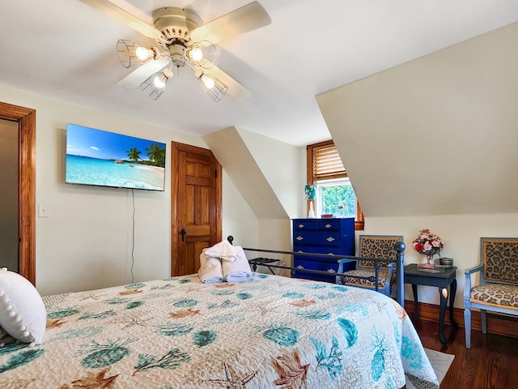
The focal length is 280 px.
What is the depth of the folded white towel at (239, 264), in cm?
217.8
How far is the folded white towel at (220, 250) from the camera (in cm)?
224.2
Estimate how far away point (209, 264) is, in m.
2.158
